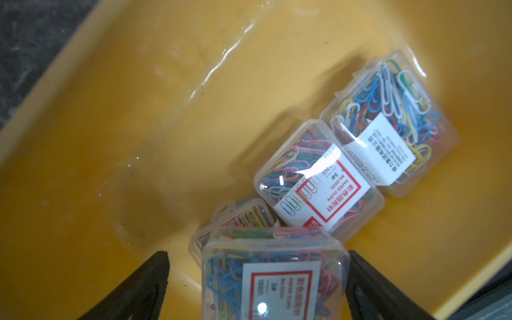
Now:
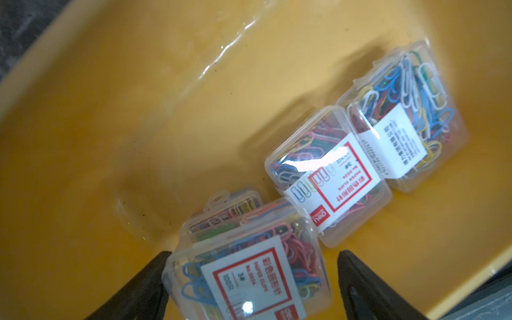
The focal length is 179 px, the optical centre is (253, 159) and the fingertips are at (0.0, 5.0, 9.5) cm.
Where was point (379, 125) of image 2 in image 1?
[362, 135]
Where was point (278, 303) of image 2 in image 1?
out of view
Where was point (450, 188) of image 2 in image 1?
[443, 191]
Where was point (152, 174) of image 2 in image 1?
[149, 197]
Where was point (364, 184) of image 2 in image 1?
[354, 192]
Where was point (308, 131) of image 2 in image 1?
[293, 145]
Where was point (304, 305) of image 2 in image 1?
out of view
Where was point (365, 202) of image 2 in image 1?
[358, 209]
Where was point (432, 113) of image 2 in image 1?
[417, 117]
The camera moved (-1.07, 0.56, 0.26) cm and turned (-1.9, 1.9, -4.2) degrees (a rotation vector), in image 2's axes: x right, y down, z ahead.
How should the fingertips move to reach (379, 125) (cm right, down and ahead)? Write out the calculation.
Same point in image 1: (362, 135)
Lens distortion: small
Corrected for the turn = (362, 135) rotated by (1.9, -1.9, 4.2) degrees = (356, 137)
Shift in x = 356 - 379 = -23 px
Pixels from centre = 356 - 253 = 103 px
Depth = (focal length * move right - pixels from centre * move ahead) / shift = (179 * (-1.07) - 103 * 0.26) / (-23) = (-191.53 - 26.78) / (-23) = -218.31 / (-23) = 9.5 cm
Right of the camera = (x - centre x) * depth / focal length = (379 - 253) * 9.5 / 179 = 6.7 cm
Down from the camera = (y - centre y) * depth / focal length = (125 - 159) * 9.5 / 179 = -1.8 cm
From the fingertips = (right, down, depth) - fingertips = (6.7, -1.8, 9.5) - (0.0, 5.0, 9.5) = (6.7, -6.8, 0.0) cm
Between the fingers? no
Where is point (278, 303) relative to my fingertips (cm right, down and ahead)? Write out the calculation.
Same point in image 1: out of view, so can't triangulate
Estimated depth ~ 7.8 cm
Right of the camera ~ 1.1 cm
Down from the camera ~ 5.9 cm
From the fingertips = (right, down, depth) - fingertips = (1.1, 5.9, 7.8) - (0.0, 5.0, 9.5) = (1.1, 0.9, -1.7) cm
Between the fingers? yes
